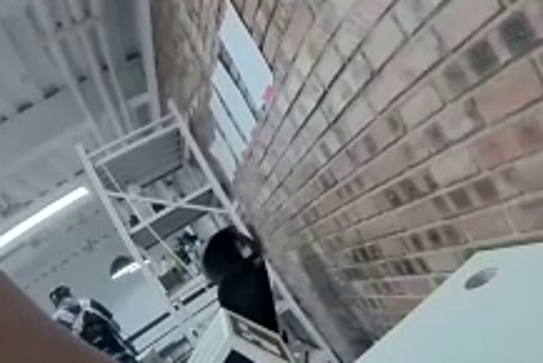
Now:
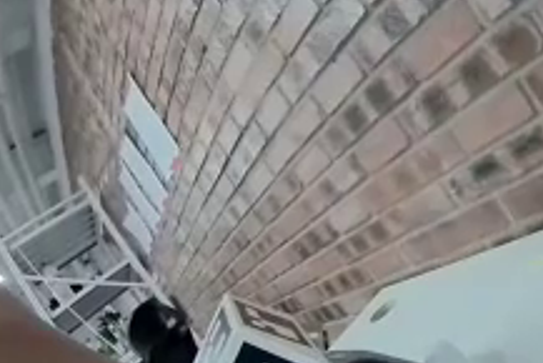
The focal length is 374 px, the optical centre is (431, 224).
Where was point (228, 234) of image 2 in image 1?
[316, 171]
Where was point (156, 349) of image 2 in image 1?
[229, 277]
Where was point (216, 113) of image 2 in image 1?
[317, 41]
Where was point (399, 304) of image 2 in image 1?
[497, 274]
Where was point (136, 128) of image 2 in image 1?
[230, 54]
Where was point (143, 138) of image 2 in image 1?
[237, 65]
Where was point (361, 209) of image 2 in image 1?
[470, 161]
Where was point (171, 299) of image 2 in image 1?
[249, 228]
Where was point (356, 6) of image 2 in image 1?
out of view
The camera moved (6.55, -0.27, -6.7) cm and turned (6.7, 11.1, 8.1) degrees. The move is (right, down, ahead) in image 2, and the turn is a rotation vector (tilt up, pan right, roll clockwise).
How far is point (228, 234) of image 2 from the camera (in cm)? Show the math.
In image 1: (316, 171)
Lens distortion: too large to triangulate
Depth ≈ 104.6 cm
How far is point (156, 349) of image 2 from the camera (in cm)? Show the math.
In image 1: (229, 277)
Lens distortion: too large to triangulate
Depth ≈ 100.7 cm
